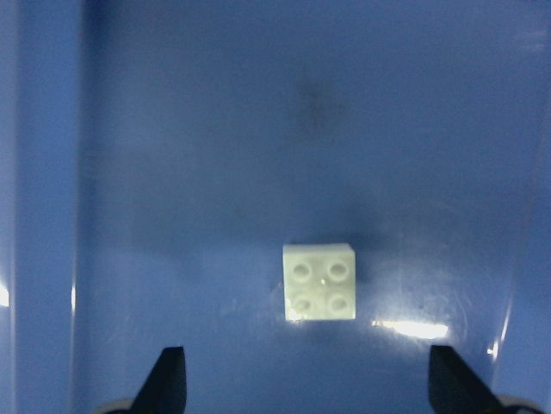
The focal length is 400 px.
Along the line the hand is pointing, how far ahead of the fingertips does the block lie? 4.6cm
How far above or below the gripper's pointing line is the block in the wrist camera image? 2.1cm up
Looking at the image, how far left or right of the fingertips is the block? 0.9cm right
